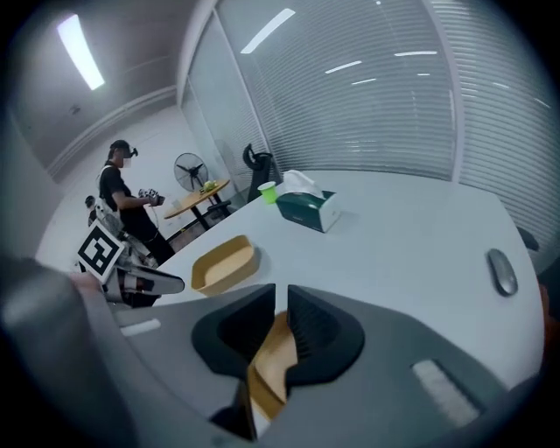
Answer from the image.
How far off is the spot at (237,155) from whoever took this picture? [millimetres] No need to be exact.
Answer:
1330 mm.
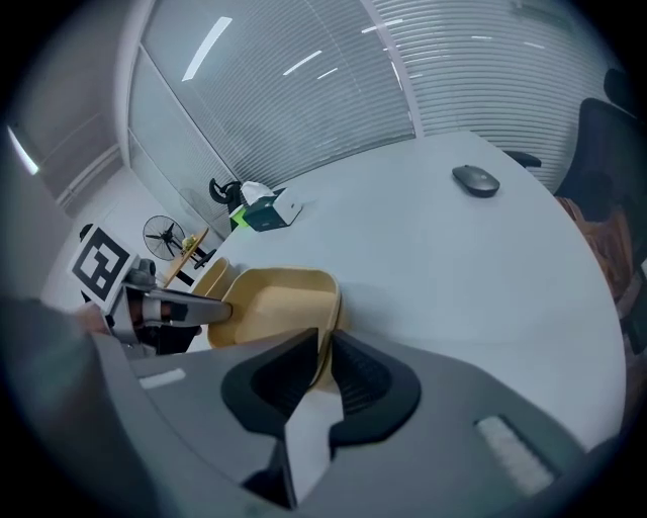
How far off is the spot at (438,145) from whoever took this picture? [millimetres] No need to be exact.
Answer:
331 mm.
